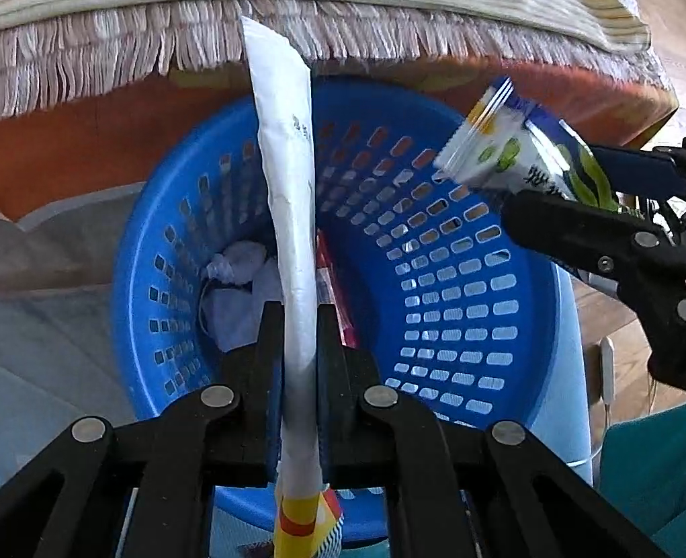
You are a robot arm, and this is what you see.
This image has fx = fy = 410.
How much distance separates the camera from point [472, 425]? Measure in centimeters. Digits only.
25.3
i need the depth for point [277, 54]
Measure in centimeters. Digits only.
10.6
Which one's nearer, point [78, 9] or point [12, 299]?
point [78, 9]
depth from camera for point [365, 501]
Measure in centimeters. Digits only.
21.4
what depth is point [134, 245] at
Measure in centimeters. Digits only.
17.1
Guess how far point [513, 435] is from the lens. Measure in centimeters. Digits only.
7.2
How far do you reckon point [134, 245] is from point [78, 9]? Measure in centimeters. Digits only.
11.0
